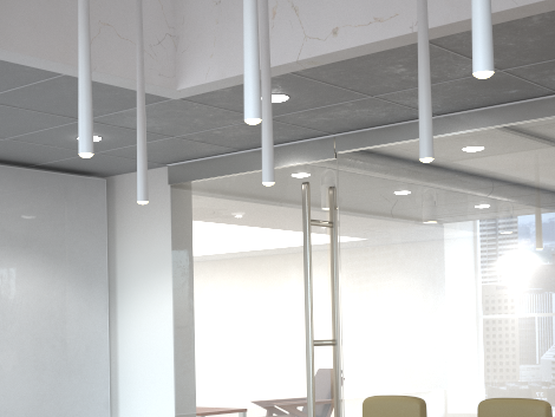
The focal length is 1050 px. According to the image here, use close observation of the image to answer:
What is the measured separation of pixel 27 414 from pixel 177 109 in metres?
3.53

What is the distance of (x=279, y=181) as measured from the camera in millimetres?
9419

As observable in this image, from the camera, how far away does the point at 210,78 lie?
7.06 meters

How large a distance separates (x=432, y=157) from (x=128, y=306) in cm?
594

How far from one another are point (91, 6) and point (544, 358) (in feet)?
13.3

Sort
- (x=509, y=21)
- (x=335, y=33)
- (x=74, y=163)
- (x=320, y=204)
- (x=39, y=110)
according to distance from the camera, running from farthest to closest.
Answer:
(x=74, y=163)
(x=320, y=204)
(x=39, y=110)
(x=335, y=33)
(x=509, y=21)

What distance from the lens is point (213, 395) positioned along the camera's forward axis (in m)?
9.70

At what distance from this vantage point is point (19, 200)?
32.1 feet

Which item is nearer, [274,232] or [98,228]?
[274,232]

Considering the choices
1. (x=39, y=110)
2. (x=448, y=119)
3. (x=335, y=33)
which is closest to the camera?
(x=335, y=33)

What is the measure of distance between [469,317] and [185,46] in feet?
9.83

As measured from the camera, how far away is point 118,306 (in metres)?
10.6

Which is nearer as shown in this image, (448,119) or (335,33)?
(335,33)

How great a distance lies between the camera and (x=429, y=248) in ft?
27.6

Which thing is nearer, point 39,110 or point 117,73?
point 117,73

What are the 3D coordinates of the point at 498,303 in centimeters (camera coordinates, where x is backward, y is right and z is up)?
(-799, 167, -72)

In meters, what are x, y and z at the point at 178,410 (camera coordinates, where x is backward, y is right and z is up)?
(-9.96, -0.95, -1.95)

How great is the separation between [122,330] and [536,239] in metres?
4.55

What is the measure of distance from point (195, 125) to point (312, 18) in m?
2.18

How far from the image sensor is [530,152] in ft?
26.1

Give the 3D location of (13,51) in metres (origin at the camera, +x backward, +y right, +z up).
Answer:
(-6.18, -1.55, 0.92)

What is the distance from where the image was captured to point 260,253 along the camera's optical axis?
9.48m

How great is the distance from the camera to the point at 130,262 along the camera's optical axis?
34.7 feet
